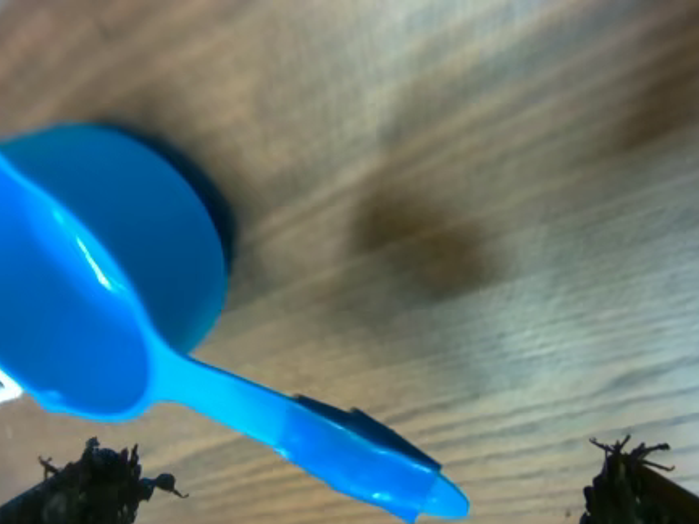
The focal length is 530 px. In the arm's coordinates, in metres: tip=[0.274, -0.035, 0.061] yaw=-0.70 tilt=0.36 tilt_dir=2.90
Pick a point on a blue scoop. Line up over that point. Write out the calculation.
Blue scoop: at (62, 244)
Where the gripper would land: (454, 273)
Offset right in the picture ~ -0.130 m
Offset up in the picture ~ -0.004 m
Picture right, in the arm's axes = (cos(yaw), sin(yaw)) = (cos(-0.70), sin(-0.70)) = (0.765, -0.644)
Picture up, in the arm's axes = (-sin(yaw), cos(yaw)) = (0.644, 0.765)
Move = offset right * picture right + offset up * picture up = -0.130 * (0.765, -0.644) + (-0.004) * (0.644, 0.765) = (-0.102, 0.081) m
Goal = tip + move = (0.274, -0.035) + (-0.102, 0.081) = (0.172, 0.046) m
Distance to move = sqrt((-0.102)**2 + 0.081**2) = 0.130 m
Lined up before moving (within 0.02 m)? 0.130 >= 0.02, so no
